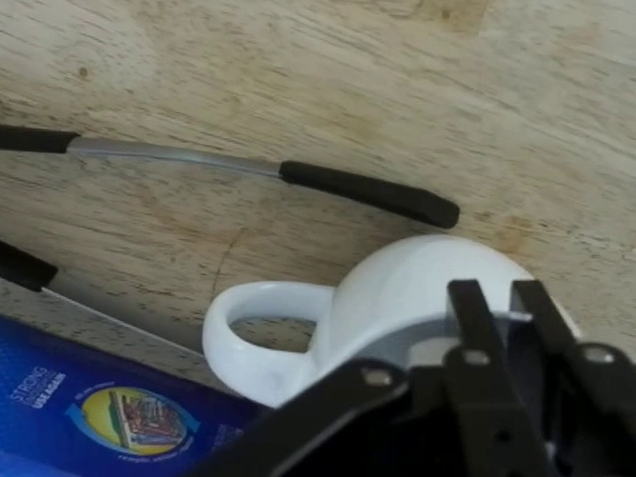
Need depth of pixel (3,367) from the camera. Tell me briefly. -> I'd estimate 268 millimeters.
Can you tell how far pixel (563,86) is from the camera? Tell me briefly. -> 263 millimeters or so.
What is the direct line distance between pixel (563,86) and pixel (392,338)? Tell me briefly. -> They're about 138 millimeters apart.
Is pixel (124,320) nearer to the camera than pixel (392,338), or the other way round? Tell me briefly. -> Pixel (392,338), by the look of it.
Of pixel (618,216) and pixel (553,322), which sits deeper in the scene? Tell me briefly. -> Pixel (618,216) is further away.
Give me the depth of pixel (411,160). Tell me briefly. -> It's about 275 millimeters away.
